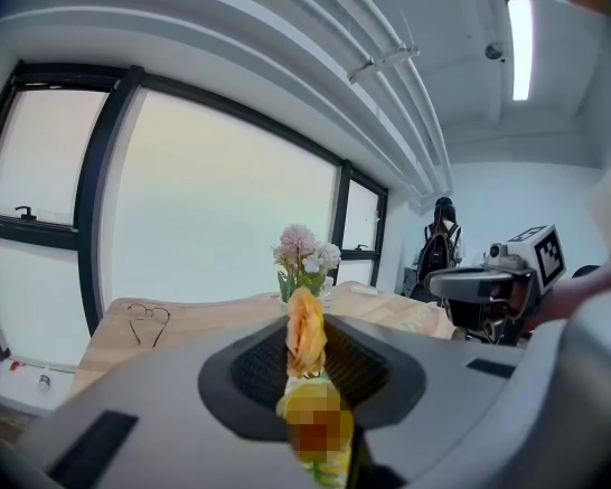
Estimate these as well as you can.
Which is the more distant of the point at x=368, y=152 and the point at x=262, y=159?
the point at x=368, y=152
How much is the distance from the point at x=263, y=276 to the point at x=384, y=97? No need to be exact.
roughly 1470 millimeters
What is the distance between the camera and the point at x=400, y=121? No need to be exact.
roughly 984 millimeters
